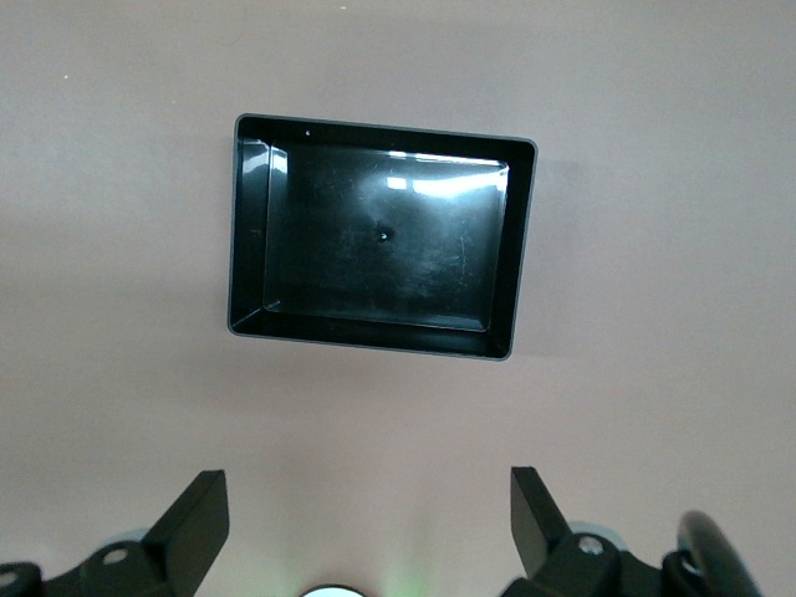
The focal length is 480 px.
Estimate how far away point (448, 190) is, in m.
0.61
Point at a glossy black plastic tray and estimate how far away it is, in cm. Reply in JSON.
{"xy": [379, 235], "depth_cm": 62.2}
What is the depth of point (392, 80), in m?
0.59
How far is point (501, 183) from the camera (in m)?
0.60
